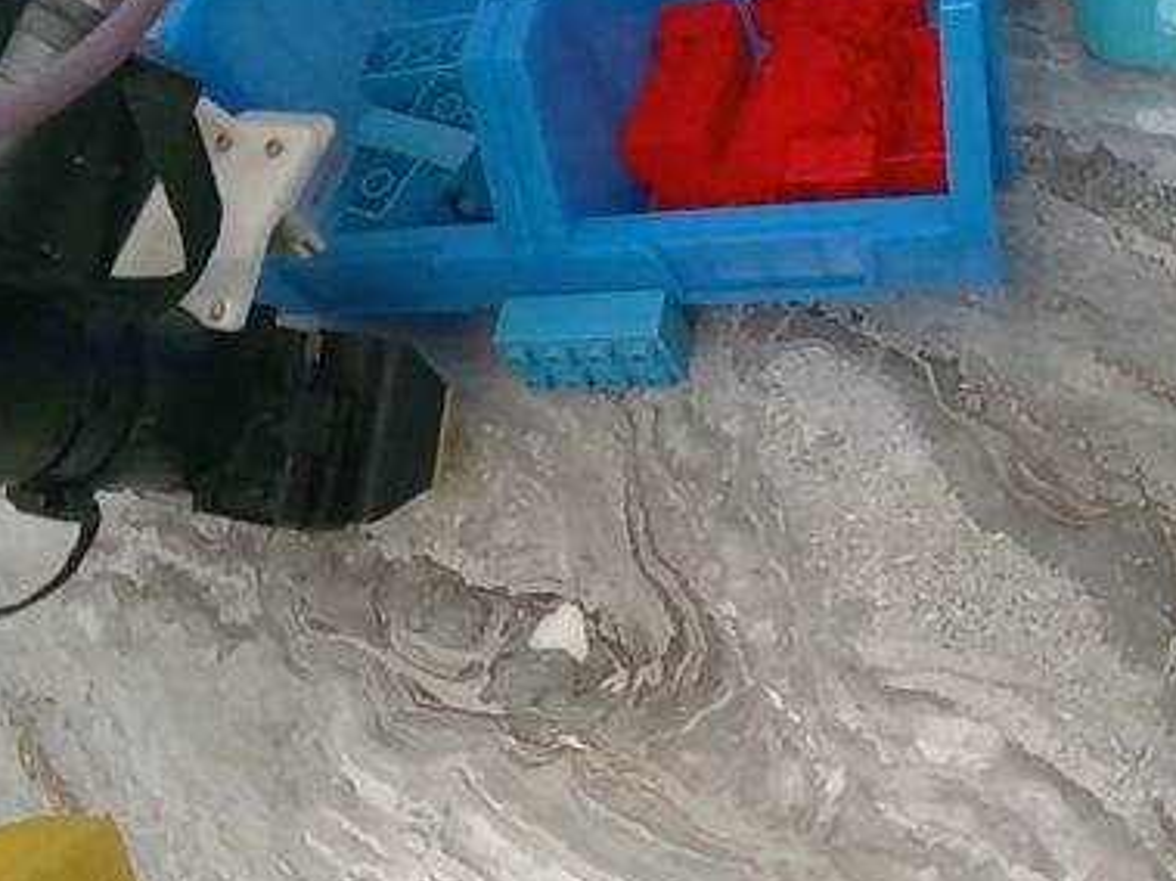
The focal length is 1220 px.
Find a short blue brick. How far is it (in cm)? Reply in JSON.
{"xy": [609, 342], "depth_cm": 41.9}
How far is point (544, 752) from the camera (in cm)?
38.1
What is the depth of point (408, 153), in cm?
48.1
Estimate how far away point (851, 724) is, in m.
0.36
